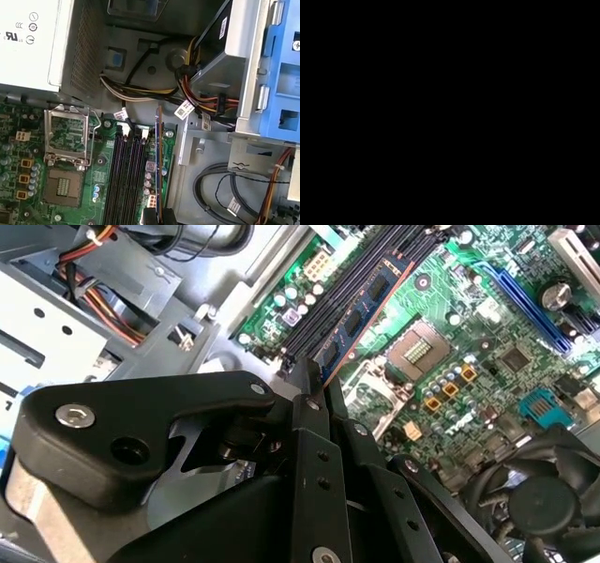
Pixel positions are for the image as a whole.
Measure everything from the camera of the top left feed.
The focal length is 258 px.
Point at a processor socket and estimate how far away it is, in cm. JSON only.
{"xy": [66, 185], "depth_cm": 29.5}
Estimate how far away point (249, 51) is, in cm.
14.5
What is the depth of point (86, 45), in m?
0.196
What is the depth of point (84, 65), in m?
0.202
